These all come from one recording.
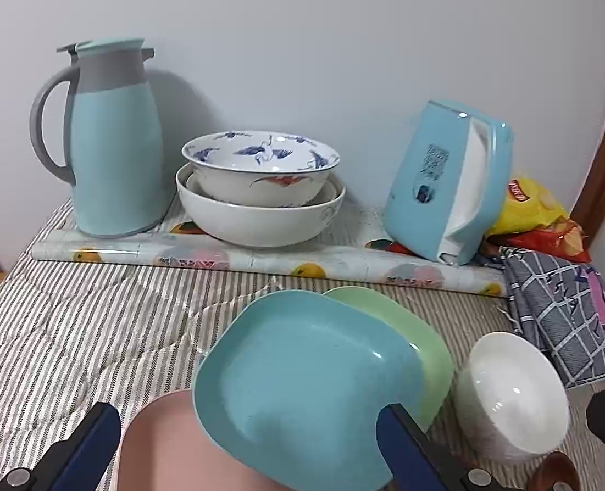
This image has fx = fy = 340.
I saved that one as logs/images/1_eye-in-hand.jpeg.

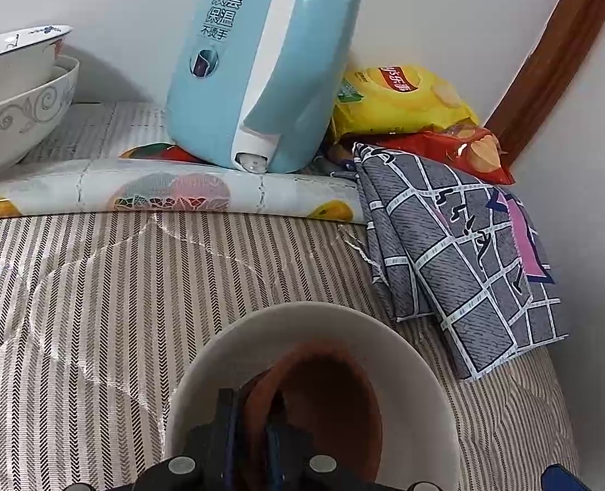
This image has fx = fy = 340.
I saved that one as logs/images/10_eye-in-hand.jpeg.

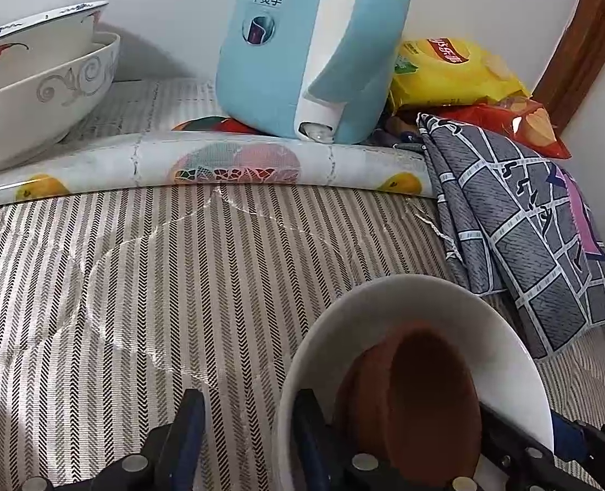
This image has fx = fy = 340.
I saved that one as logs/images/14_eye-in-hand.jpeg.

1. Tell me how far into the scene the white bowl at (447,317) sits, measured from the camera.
around 134 mm
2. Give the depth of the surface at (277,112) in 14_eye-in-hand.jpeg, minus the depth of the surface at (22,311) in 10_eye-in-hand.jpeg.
99 mm
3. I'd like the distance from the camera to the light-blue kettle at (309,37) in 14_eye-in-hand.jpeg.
around 192 mm
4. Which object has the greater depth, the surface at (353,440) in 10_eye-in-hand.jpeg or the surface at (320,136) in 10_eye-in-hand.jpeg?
the surface at (320,136) in 10_eye-in-hand.jpeg
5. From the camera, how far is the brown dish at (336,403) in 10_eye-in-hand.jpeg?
around 126 mm
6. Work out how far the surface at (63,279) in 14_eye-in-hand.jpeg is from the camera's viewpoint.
around 143 mm
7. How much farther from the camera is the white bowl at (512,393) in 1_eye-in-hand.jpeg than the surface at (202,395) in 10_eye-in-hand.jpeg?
155 mm
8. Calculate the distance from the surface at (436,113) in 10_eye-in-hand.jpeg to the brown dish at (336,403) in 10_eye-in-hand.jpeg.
around 322 mm
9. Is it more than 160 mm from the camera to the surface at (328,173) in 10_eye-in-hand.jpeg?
yes
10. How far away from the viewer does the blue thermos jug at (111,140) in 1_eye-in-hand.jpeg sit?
around 313 mm
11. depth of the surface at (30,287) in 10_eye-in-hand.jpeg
around 148 mm
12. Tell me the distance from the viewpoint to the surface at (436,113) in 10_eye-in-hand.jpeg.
around 330 mm
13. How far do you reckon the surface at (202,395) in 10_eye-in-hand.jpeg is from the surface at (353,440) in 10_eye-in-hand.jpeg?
around 65 mm
